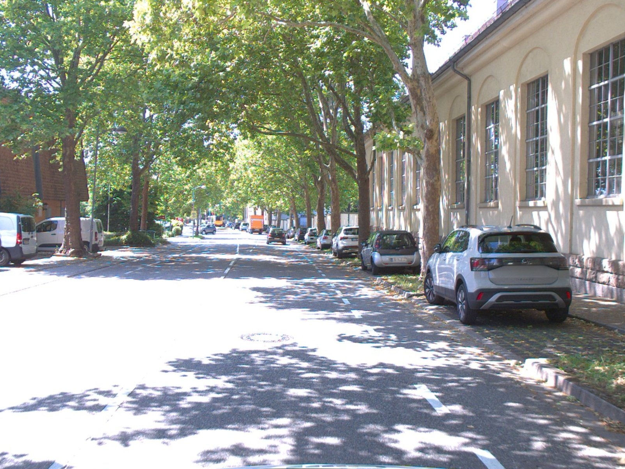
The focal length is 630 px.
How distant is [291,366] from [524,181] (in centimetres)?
1331

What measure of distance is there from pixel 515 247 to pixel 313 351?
389 cm

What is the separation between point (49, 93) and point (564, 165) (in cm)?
1965

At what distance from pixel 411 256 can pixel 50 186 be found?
25.3 meters

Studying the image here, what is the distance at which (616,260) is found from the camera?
43.5ft

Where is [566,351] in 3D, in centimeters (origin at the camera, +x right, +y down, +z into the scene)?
(327, 144, 820)

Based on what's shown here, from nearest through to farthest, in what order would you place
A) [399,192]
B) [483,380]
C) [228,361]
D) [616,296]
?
1. [483,380]
2. [228,361]
3. [616,296]
4. [399,192]

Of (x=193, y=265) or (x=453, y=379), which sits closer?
(x=453, y=379)

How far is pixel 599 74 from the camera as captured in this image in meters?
15.0

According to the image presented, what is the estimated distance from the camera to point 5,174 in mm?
31512

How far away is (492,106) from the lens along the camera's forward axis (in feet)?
71.3

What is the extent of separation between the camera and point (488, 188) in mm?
21954

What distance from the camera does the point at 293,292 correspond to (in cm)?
1578

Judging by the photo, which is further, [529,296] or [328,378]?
[529,296]

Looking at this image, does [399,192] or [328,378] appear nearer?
[328,378]

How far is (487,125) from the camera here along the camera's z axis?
865 inches

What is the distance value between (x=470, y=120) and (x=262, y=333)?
1560cm

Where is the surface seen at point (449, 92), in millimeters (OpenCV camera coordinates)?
(5546, -5489, 25598)

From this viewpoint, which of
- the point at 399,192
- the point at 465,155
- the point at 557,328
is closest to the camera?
the point at 557,328

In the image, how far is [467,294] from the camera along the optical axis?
10164 mm

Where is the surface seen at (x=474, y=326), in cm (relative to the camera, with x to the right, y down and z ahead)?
(265, 144, 1036)

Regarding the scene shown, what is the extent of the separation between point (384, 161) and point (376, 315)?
29.7 meters

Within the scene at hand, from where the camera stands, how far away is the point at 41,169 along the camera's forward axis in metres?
36.5
